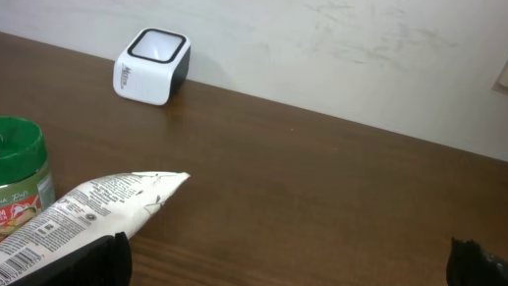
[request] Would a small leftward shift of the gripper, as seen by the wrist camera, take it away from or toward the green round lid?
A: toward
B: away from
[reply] A
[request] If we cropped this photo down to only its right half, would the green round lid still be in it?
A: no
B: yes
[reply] A
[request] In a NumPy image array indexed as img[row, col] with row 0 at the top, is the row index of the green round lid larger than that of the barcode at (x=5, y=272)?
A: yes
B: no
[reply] B
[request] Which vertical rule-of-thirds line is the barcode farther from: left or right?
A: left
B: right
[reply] B
